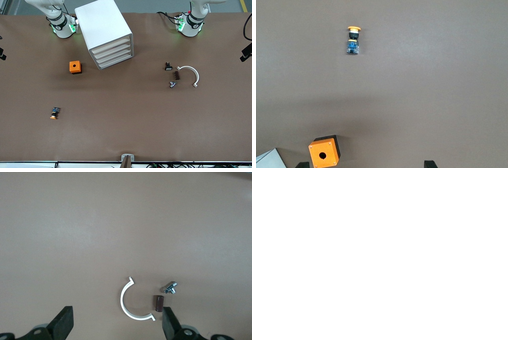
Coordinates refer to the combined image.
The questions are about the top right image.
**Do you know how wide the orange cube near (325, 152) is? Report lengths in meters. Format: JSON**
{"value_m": 0.083}

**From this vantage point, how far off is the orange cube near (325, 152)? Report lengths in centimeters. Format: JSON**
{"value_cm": 58.6}

